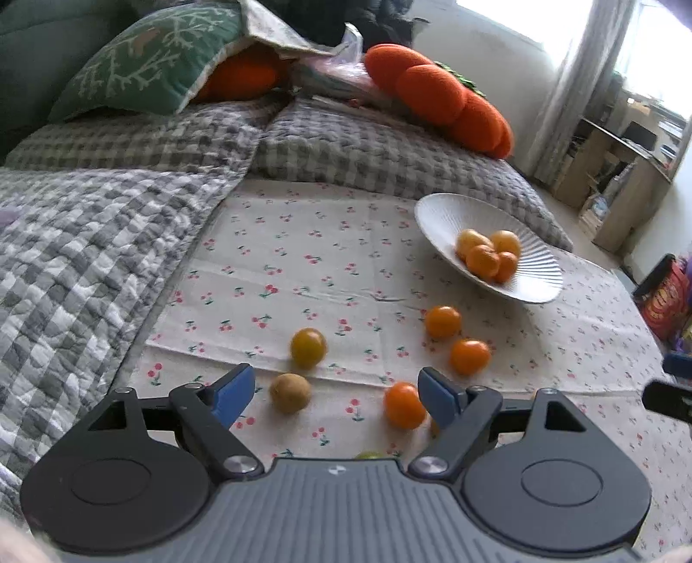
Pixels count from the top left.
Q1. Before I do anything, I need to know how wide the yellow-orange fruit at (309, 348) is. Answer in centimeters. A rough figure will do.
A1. The yellow-orange fruit at (309, 348): about 3 centimeters.

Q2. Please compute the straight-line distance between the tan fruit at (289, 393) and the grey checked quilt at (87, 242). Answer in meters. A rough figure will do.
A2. 0.21 meters or so.

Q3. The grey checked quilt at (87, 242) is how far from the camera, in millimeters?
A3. Depth: 207 millimeters.

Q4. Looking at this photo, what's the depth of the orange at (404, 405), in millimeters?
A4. The orange at (404, 405) sits about 214 millimeters away.

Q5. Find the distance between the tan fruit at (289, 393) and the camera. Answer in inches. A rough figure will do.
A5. Depth: 8 inches.

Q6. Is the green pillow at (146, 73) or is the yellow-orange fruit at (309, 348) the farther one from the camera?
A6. That's the green pillow.

